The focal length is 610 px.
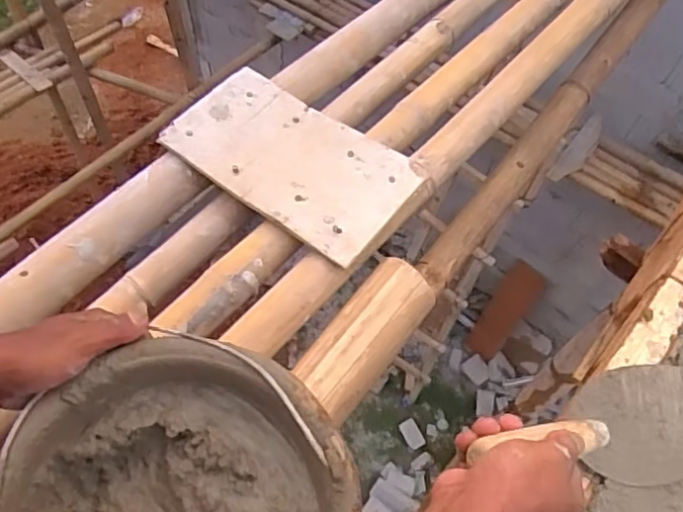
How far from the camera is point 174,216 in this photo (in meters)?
0.741

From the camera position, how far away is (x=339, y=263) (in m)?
0.688

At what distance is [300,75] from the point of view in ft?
2.956

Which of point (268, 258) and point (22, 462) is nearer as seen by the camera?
point (22, 462)

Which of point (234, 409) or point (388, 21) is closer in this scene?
point (234, 409)

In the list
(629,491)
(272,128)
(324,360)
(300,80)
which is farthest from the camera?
(300,80)

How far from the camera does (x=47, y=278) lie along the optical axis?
2.201 feet

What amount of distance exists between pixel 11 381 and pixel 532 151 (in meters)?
0.847

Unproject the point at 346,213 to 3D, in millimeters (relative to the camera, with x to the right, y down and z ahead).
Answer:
(5, -51, 718)

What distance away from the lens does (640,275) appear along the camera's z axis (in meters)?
0.993

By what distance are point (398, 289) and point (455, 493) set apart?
13.03 inches

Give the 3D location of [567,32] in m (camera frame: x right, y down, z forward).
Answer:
(0.341, -0.338, 0.918)

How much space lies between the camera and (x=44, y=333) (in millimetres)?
433

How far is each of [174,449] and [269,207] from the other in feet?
1.055

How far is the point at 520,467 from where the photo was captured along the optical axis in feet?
1.223

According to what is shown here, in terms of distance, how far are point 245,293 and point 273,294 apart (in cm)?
3.5

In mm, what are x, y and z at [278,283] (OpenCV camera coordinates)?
(-71, 30, 681)

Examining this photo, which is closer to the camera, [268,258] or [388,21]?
[268,258]

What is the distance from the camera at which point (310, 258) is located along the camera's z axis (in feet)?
2.285

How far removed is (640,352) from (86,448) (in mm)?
489

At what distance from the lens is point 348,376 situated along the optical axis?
64.0 centimetres

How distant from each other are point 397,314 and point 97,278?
34.3 cm

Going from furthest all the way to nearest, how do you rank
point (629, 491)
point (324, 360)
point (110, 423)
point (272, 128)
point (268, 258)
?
point (272, 128) → point (268, 258) → point (324, 360) → point (629, 491) → point (110, 423)
